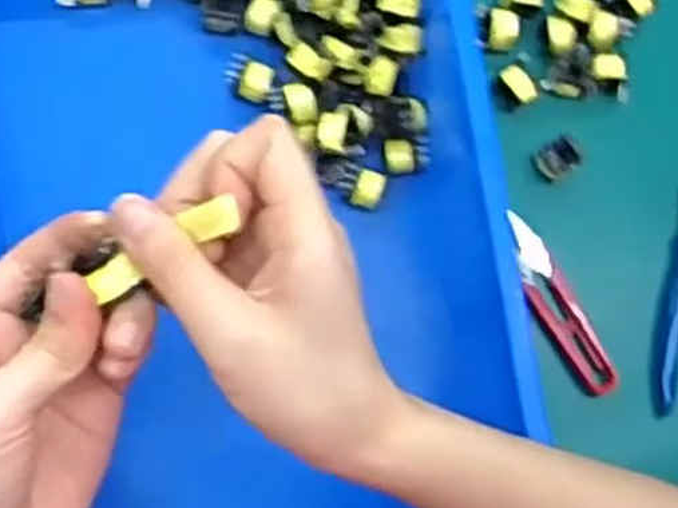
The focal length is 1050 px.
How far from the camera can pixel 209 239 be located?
1.121 ft

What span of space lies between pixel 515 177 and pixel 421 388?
0.390 feet

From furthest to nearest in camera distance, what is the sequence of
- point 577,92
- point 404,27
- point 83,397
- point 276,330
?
point 577,92 > point 404,27 > point 83,397 > point 276,330

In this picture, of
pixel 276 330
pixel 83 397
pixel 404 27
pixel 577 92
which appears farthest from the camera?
pixel 577 92

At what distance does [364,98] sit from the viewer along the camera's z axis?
521 millimetres

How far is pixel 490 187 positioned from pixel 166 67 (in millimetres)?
179

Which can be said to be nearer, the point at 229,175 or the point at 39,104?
the point at 229,175

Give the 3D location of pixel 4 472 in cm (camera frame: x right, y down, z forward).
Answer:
(-10.6, 6.9, 32.7)

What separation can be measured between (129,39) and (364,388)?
259 millimetres

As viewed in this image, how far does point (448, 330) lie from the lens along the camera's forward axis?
0.52 meters

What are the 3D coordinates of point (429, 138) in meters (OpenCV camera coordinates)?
(0.044, -0.055, 0.511)

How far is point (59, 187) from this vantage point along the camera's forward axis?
1.680 feet

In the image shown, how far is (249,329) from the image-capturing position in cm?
32.9

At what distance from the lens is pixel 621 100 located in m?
0.55

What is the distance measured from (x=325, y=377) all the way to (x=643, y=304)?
26.7 cm

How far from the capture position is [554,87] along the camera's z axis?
547 mm

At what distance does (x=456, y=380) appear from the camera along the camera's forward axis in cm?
51.9

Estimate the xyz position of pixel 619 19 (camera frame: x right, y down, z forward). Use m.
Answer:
(0.142, -0.118, 0.546)

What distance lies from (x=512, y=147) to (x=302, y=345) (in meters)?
0.25

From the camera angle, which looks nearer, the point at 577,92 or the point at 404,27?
the point at 404,27

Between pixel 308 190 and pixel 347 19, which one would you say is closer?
pixel 308 190

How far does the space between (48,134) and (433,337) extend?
0.21 meters

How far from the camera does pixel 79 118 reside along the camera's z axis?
0.52m
